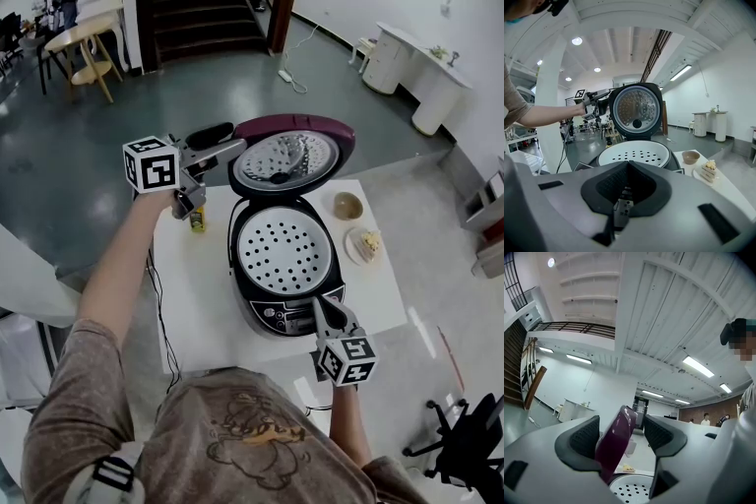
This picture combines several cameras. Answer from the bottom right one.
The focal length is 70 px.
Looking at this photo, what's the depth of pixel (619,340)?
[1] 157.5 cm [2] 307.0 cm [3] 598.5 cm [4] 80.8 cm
1
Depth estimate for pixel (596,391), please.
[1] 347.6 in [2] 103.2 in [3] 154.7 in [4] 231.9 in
2
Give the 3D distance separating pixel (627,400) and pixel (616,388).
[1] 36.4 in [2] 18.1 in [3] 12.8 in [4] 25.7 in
4
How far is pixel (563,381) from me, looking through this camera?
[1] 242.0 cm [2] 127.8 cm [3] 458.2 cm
1
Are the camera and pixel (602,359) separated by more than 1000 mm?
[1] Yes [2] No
1
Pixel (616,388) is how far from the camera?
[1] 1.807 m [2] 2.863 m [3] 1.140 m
2
